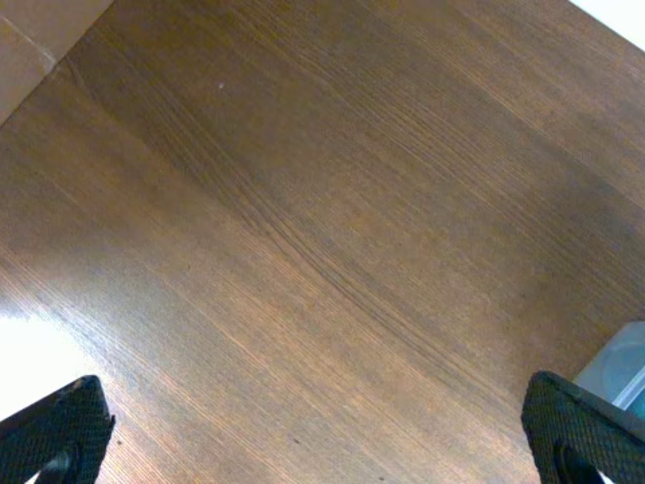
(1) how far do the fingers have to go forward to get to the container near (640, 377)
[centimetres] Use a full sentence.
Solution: The gripper's remaining advance to be level with the container near (640, 377) is 16.9 centimetres.
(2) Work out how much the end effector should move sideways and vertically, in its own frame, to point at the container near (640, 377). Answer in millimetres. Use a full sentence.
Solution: To center the container near (640, 377) on the tool axis, the gripper moves 231 millimetres right and 153 millimetres down.
